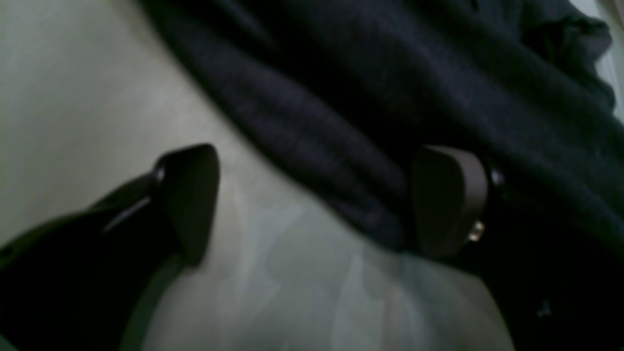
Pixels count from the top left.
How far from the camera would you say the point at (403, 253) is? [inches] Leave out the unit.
5.1
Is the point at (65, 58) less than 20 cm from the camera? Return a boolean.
True
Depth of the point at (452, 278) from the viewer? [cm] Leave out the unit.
13.5
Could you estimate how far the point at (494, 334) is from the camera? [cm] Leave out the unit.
13.7
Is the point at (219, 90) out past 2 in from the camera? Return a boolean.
True
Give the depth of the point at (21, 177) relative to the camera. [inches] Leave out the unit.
3.7
